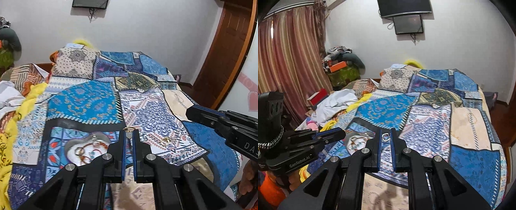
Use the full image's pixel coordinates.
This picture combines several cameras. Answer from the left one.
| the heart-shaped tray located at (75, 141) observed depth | 0.22m |
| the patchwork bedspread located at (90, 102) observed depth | 0.36m |
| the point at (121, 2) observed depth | 1.04m |
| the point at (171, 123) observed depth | 0.31m |
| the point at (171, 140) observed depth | 0.27m |
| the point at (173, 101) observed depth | 0.44m |
